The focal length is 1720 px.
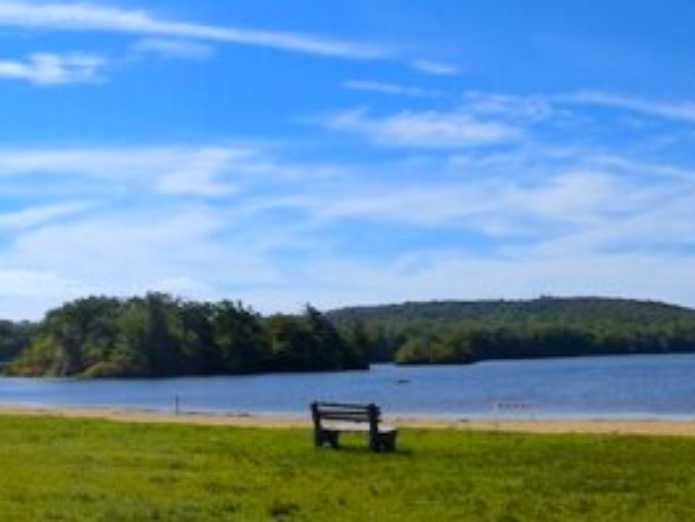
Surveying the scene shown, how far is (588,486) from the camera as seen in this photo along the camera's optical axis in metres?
19.9

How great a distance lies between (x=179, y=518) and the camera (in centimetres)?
1639

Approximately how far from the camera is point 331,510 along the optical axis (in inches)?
693

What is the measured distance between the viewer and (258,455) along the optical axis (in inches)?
991

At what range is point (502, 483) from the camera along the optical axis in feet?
67.2

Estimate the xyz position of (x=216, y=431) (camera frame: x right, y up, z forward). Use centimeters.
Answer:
(-223, -306, 3202)

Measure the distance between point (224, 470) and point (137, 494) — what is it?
3.72m

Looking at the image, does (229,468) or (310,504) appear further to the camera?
(229,468)

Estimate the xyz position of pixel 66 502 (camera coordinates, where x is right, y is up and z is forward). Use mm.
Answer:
(-2589, -2305, 17386)

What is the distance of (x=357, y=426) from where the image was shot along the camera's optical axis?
96.7 ft

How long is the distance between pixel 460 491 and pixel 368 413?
7.58m

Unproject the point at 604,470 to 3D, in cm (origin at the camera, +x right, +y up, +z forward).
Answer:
(330, -272, 2202)

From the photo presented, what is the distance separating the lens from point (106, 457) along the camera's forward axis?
76.9 feet

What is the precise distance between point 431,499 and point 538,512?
5.85ft

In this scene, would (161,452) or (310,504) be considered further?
(161,452)

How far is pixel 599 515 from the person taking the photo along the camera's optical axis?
1701 centimetres

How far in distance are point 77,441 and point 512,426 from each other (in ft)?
51.3

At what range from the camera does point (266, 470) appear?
22.2 metres

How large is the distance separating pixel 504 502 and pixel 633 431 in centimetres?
1651

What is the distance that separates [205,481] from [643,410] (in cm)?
4365
